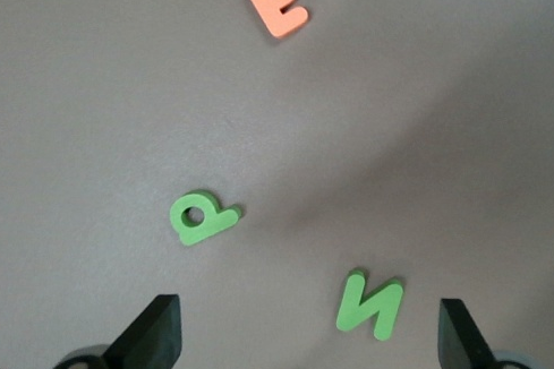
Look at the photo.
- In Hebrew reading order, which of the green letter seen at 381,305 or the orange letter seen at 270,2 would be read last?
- the orange letter
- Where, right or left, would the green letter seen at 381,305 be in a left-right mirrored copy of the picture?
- left
